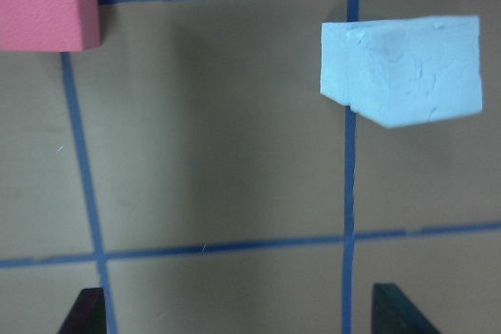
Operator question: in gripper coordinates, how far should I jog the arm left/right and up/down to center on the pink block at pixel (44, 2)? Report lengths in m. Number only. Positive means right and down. -0.120, -0.134
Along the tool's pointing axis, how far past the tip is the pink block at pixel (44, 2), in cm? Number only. 15.3
